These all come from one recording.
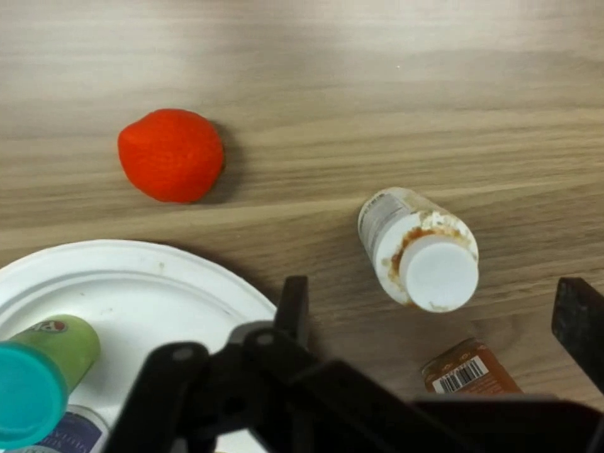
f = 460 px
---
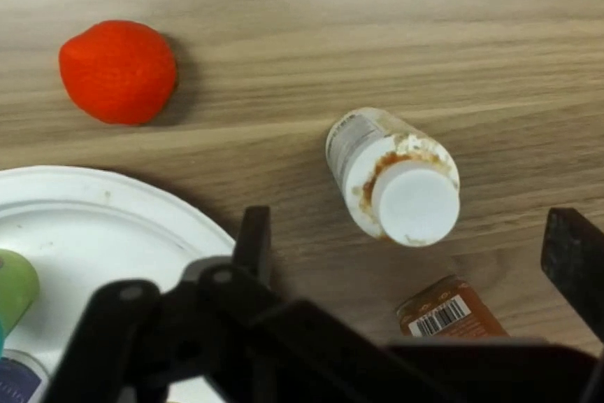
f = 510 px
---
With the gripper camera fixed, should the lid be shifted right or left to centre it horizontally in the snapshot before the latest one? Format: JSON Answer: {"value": "left"}
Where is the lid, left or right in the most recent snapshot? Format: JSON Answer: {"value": "right"}
